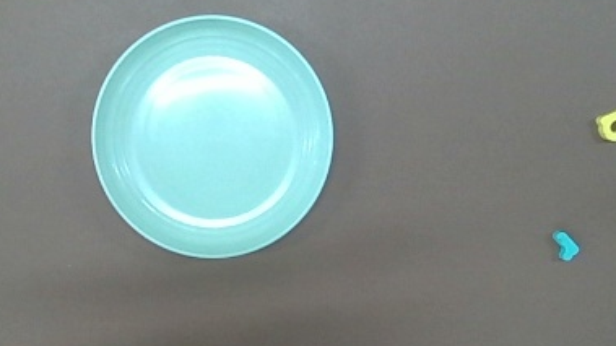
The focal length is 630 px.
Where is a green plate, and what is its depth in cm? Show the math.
Location: (212, 137)
Edge pixels: (212, 15), (212, 257)
Size in pixels = 257 − 15 = 242 px
Actual size ≈ 19.8 cm
Depth = focal length × actual size ÷ size in pixels = 630 × 19.8 ÷ 242 = 51.5 cm
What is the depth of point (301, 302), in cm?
56.0
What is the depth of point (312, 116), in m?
0.520
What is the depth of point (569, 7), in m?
0.522
